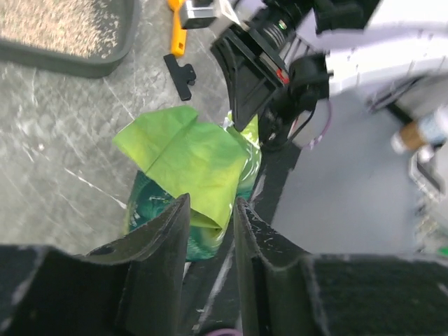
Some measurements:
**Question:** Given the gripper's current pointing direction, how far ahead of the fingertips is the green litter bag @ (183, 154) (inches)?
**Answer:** 3.7 in

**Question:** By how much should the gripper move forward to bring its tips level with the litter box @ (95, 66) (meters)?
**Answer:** 0.297 m

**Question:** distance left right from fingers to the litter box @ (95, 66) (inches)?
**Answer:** left 7.5 in

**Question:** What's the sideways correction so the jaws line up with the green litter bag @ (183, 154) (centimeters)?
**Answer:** left 3.3 cm

